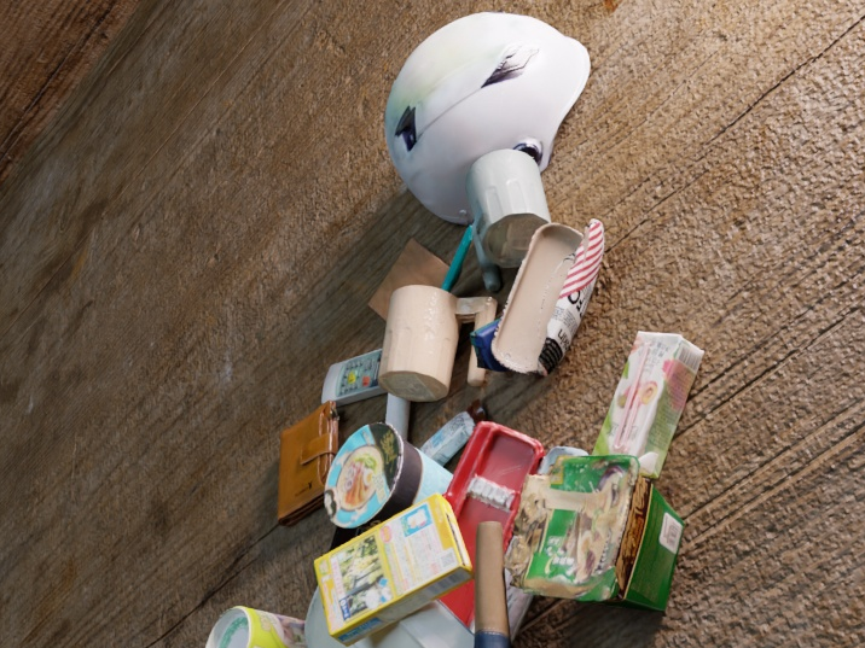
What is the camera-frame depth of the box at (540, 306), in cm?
109.8
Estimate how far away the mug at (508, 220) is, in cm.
121.0
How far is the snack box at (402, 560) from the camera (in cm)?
100.6
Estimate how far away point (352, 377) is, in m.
1.327
